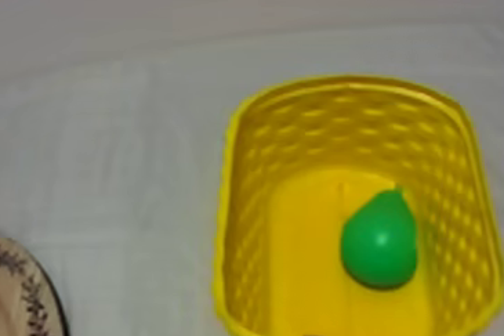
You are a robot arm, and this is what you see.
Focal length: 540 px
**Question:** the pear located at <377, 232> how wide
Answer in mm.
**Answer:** ~55 mm.

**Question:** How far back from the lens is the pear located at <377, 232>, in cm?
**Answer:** ~39.3 cm.

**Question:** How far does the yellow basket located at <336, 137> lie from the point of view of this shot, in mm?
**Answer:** ~444 mm.

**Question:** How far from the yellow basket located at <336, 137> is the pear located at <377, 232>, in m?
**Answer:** ~0.098 m.

